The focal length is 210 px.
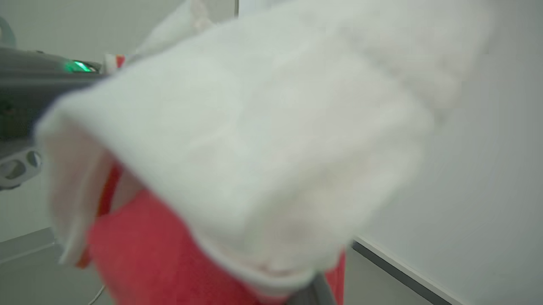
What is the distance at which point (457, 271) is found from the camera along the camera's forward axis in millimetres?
554

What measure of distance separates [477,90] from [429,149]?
16.2 centimetres

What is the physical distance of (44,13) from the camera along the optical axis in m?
0.490

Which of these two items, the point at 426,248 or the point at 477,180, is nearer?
the point at 477,180

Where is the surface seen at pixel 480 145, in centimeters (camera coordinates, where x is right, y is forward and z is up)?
(48.2, 45.5, 5.4)

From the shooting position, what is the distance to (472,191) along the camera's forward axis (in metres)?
0.486

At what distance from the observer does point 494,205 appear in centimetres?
45.9

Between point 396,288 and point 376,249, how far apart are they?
5.08 inches

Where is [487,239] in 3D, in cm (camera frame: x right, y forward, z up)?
(53.6, 48.3, -17.5)

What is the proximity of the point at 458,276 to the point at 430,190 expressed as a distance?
0.259 m

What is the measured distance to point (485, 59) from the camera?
16.08 inches

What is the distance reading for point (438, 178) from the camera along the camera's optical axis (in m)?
0.537

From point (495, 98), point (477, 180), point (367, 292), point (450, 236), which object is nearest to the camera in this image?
point (495, 98)

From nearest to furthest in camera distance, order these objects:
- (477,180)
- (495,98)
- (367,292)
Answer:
(495,98) → (477,180) → (367,292)

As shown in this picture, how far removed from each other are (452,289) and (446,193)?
11.53 inches

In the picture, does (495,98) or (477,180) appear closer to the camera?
(495,98)

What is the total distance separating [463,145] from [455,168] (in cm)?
6.1

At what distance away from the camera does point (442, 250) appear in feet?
1.875

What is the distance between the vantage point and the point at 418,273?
63.2 cm

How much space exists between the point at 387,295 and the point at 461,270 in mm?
214

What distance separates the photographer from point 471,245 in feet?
1.687

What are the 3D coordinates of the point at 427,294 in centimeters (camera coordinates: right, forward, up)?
(48.7, 61.6, -39.0)

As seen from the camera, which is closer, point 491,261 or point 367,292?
point 491,261
